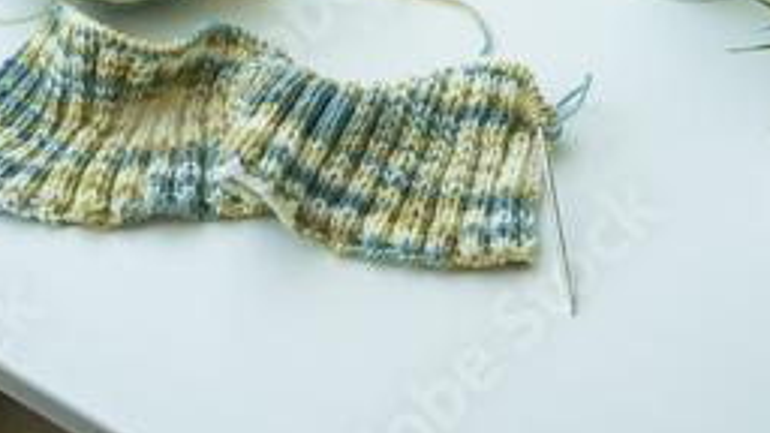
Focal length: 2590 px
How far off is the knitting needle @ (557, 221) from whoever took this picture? 1.19 m
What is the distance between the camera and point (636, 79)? 1.25 m
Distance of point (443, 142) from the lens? 1.23 m
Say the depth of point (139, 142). 1.23 m
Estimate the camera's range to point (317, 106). 1.22 m
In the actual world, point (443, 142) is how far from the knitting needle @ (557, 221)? 0.07 m
